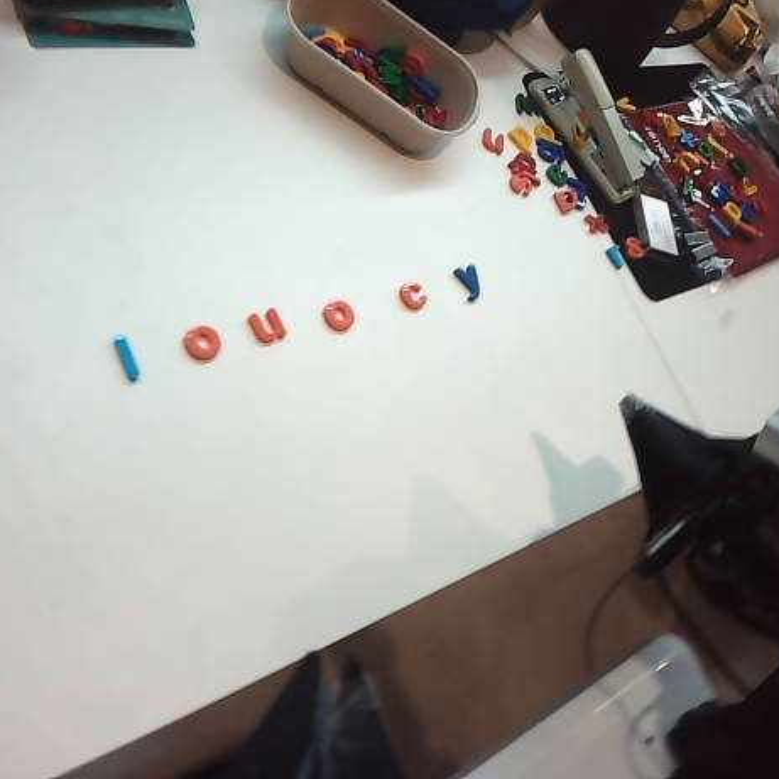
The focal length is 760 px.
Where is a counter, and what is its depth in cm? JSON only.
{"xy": [105, 544], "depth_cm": 45.1}
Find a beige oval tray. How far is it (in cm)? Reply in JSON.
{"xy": [359, 95], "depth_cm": 66.5}
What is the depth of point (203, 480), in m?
0.49
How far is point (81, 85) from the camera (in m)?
0.57
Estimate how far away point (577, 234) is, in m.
0.77
